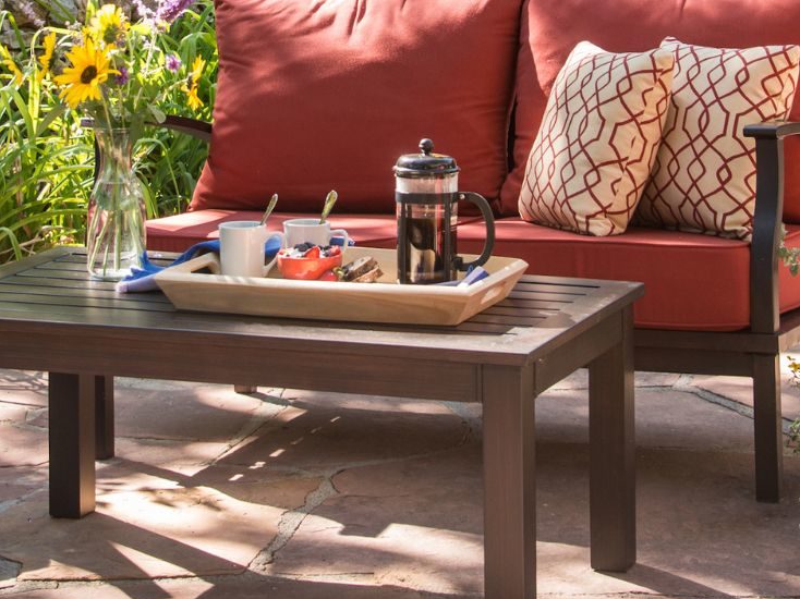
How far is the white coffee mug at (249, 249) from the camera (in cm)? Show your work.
Opposite edges: (218, 233), (280, 233)
True size ~ 10.5 cm
Size in pixels = 280 - 218 = 62 px
Focal length ~ 1800 px
Depth = focal length * true size / size in pixels = 1800 * 10.5 / 62 = 304.8 cm
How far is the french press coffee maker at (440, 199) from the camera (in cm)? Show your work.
Opposite edges: (428, 138), (428, 284)
True size ~ 23.9 cm
Size in pixels = 284 - 138 = 146 px
Depth = focal length * true size / size in pixels = 1800 * 23.9 / 146 = 294.7 cm
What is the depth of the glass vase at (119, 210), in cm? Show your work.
Opposite edges: (116, 128), (115, 281)
True size ~ 27.6 cm
Size in pixels = sqrt((116 - 115)**2 + (281 - 128)**2) = 153 px
Depth = focal length * true size / size in pixels = 1800 * 27.6 / 153 = 324.7 cm
